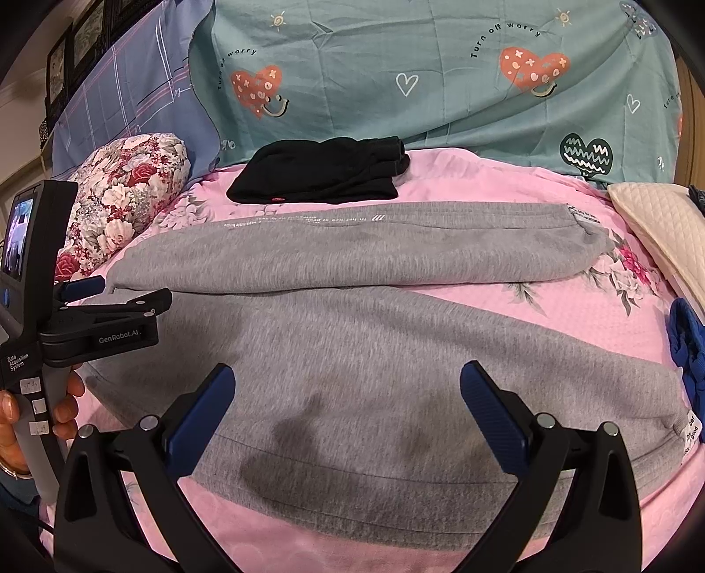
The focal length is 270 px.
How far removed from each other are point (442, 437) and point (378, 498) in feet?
0.16

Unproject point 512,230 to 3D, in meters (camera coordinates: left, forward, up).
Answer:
(-0.202, 0.288, 0.072)

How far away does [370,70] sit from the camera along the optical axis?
1.330 feet

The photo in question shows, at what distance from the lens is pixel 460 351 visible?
183 millimetres

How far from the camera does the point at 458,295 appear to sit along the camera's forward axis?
9.18 inches

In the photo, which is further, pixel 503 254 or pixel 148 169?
pixel 148 169

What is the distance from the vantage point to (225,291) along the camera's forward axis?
24.7 cm

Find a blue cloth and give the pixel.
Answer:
(688, 348)

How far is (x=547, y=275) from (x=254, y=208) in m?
0.41

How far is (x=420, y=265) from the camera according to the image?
234 mm

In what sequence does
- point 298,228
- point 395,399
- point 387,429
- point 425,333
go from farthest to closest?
point 298,228 → point 425,333 → point 395,399 → point 387,429

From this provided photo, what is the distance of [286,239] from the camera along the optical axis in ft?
0.96

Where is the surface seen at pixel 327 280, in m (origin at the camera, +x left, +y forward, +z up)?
(0.019, 0.236, 0.007)

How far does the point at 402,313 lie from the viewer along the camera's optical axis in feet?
0.70

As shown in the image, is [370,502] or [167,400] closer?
[370,502]

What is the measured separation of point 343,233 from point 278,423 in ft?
0.72

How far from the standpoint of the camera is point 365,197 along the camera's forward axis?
1.204 feet

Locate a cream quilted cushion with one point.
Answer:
(652,221)

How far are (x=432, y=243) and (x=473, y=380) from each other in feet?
0.65
